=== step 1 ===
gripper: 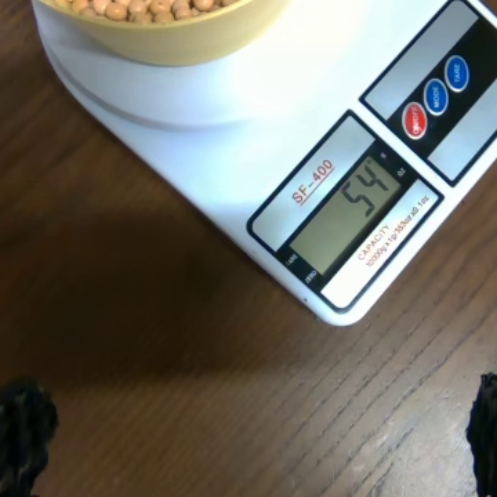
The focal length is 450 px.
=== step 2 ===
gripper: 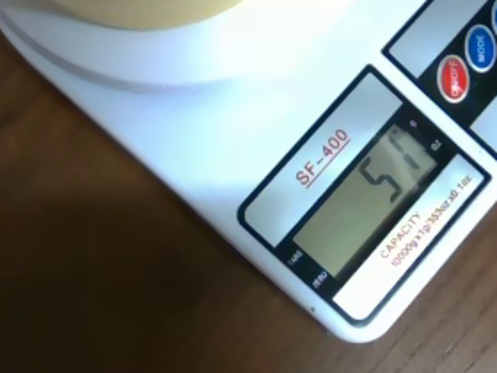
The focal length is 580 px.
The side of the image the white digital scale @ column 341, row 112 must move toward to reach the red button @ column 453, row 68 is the right.
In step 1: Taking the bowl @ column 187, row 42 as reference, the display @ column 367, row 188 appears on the right side in the photo.
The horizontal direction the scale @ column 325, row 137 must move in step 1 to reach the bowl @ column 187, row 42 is left.
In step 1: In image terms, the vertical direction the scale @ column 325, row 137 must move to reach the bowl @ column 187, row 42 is up.
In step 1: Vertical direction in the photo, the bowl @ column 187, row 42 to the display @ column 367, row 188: down.
